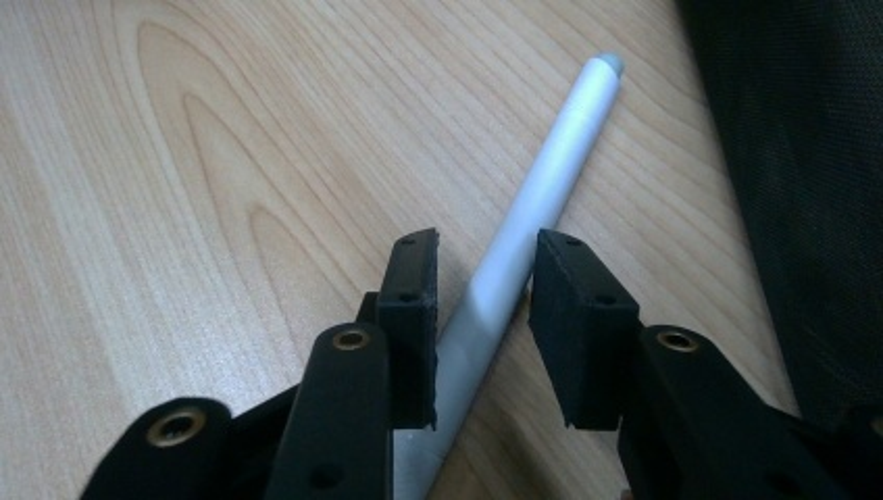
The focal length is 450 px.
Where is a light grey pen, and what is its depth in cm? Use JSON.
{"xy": [552, 165], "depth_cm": 11.0}
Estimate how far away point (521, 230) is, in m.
0.098
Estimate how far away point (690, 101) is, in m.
0.138
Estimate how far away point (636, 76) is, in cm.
14.3
